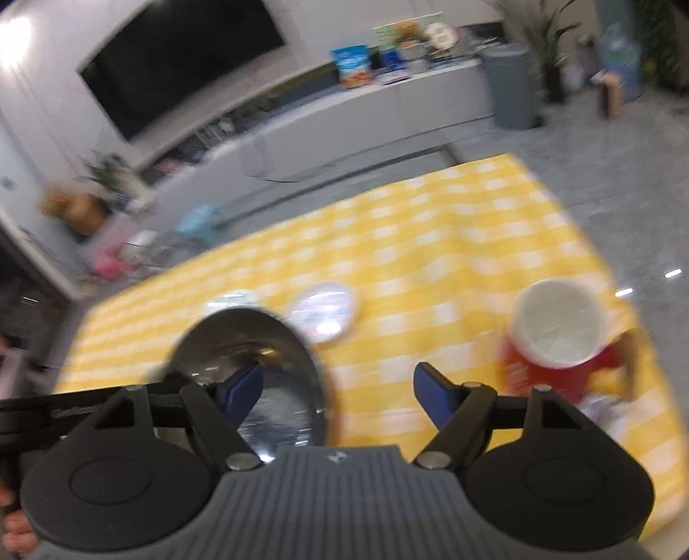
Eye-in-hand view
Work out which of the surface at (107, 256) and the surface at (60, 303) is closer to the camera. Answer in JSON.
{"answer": "surface at (107, 256)"}

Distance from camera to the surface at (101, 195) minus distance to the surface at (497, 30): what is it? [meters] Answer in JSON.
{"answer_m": 0.72}

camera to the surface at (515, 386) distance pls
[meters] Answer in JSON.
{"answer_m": 0.22}

